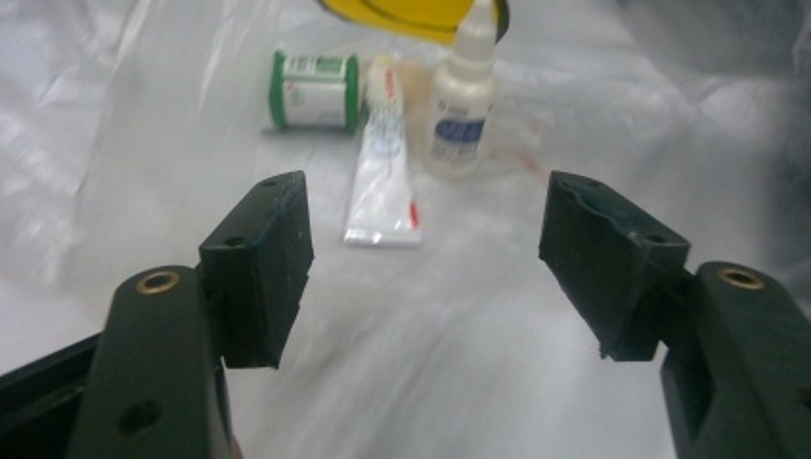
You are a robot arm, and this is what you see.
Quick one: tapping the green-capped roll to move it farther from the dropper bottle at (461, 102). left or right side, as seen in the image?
Right
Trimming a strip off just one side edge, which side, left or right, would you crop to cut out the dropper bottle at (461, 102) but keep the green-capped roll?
Right
